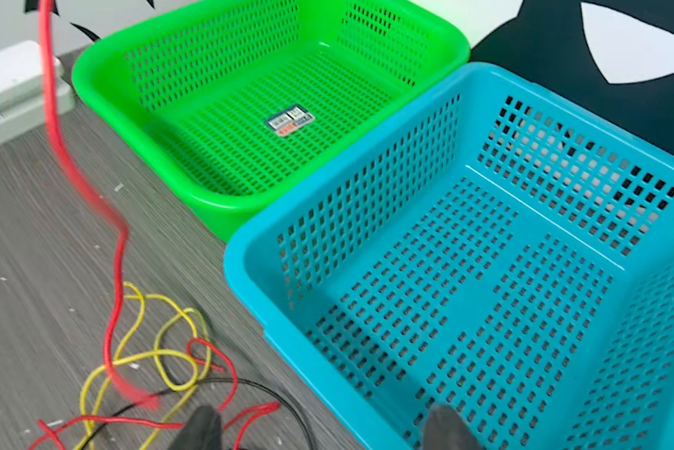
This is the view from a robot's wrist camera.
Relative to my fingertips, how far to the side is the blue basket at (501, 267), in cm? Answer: Right by 15.4cm
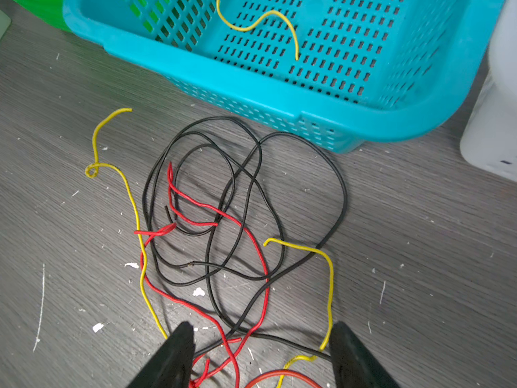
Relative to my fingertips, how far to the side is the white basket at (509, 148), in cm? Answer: Right by 14.1cm
